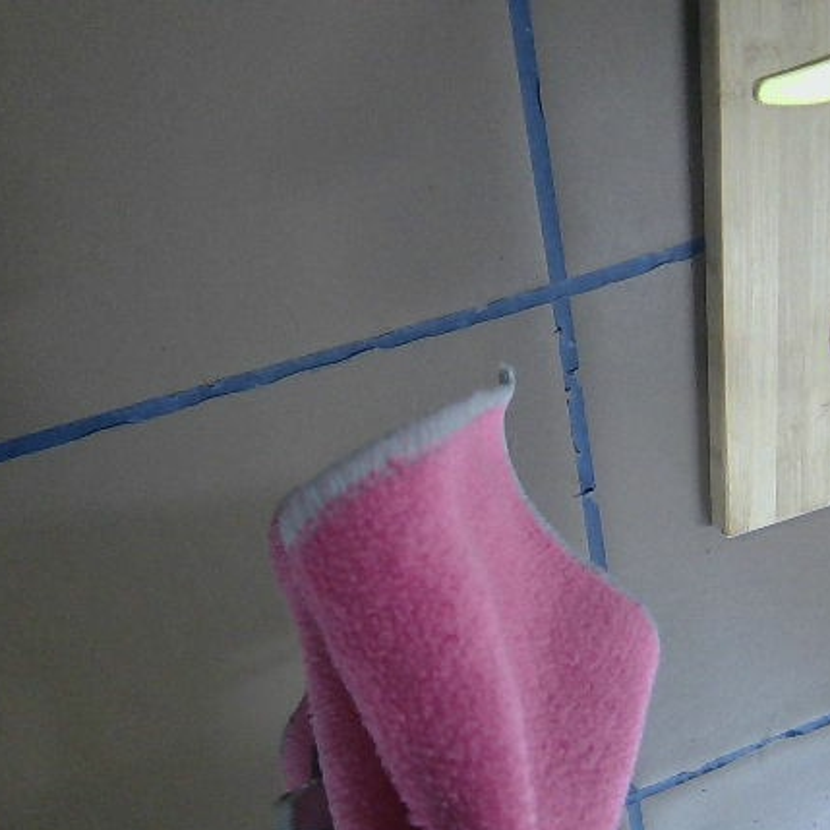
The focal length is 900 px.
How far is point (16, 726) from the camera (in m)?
0.493
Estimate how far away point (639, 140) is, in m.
0.457
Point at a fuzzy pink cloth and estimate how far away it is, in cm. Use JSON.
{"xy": [482, 666], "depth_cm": 15.3}
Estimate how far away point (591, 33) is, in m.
0.428
